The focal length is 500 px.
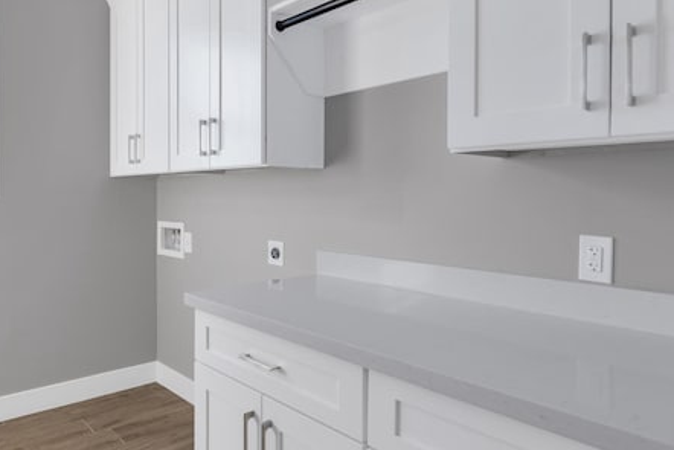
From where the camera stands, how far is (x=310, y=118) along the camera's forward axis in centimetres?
202

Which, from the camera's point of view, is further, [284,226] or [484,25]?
[284,226]

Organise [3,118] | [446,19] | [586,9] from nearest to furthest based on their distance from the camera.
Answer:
1. [586,9]
2. [446,19]
3. [3,118]

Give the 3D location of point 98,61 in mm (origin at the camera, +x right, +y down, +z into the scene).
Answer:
(-1475, -1007, 2932)

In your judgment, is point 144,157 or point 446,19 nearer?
point 446,19

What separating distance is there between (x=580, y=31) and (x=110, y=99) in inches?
106

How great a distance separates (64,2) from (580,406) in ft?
10.5

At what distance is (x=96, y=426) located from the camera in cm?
263

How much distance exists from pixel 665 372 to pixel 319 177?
138 cm

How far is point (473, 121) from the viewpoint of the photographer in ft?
4.25

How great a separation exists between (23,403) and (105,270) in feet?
2.83

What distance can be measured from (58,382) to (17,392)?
0.73ft

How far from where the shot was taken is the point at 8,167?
2598 millimetres

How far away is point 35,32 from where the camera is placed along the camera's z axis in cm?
266

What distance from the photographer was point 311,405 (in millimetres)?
1286

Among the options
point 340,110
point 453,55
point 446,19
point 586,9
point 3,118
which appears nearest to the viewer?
point 586,9

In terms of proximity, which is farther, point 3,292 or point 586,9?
point 3,292

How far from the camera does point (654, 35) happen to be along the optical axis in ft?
3.38

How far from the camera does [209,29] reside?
6.85 feet

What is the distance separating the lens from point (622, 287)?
1.37 m

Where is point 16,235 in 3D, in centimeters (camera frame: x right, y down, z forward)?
(-182, 6, 266)

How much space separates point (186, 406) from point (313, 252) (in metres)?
1.48

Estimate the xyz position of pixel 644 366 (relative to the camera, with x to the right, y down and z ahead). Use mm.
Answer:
(610, 283, 1079)
